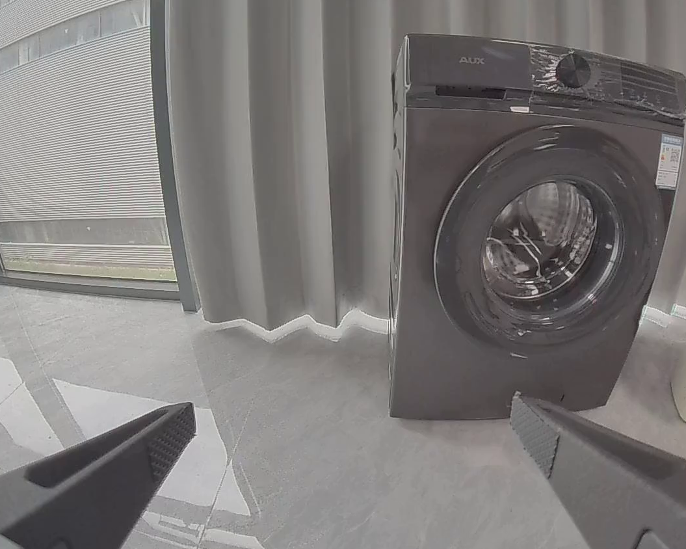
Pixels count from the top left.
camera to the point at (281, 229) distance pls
Depth: 104.6 cm.
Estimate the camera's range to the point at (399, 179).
It's roughly 61.9 cm from the lens.
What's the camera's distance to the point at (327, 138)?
Somewhere near 89.9 cm.
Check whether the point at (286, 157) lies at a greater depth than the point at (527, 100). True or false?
true
